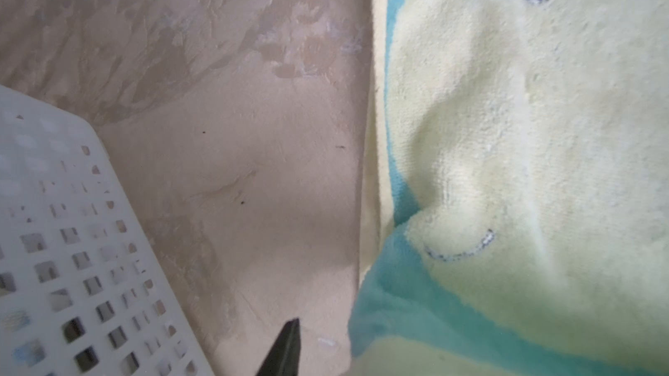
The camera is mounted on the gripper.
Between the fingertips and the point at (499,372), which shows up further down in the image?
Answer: the point at (499,372)
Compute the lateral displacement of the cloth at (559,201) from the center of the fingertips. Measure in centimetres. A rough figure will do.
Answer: 9 centimetres to the right
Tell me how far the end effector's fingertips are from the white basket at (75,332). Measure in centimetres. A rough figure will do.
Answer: about 10 centimetres
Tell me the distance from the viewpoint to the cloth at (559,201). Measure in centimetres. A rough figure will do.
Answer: about 12 centimetres
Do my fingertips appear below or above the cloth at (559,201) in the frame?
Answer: below
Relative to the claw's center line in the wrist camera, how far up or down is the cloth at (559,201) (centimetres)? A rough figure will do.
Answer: 2 centimetres up
